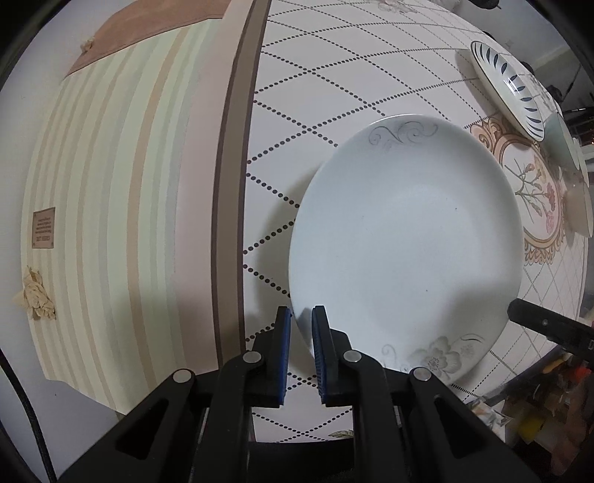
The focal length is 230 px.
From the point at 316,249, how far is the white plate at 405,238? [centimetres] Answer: Roughly 6.9 cm in a straight line.
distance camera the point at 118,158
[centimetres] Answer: Maybe 14.6 cm.
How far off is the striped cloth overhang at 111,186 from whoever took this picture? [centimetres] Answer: It's roughly 14.6 cm from the lens.
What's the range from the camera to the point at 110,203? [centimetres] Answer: I'd estimate 14.7 cm.
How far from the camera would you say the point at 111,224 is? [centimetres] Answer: 14.8 cm or so.
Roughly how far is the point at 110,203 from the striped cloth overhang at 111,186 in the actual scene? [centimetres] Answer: That's roughly 1.6 cm.
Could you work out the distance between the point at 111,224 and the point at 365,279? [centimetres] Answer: Around 21.5 cm.
